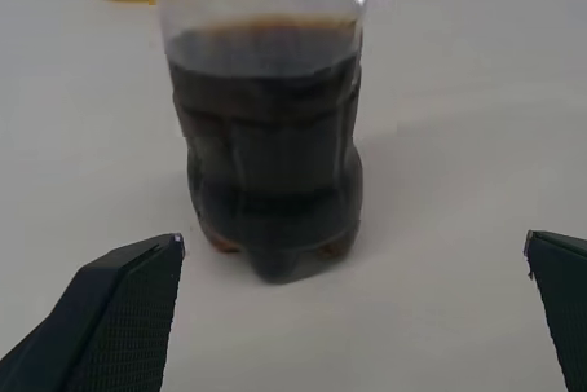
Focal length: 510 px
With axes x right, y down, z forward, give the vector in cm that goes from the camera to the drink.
(-1.2, -3.0, 13.7)
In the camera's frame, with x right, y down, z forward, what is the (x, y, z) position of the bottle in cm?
(-1.8, -4.4, 13.2)
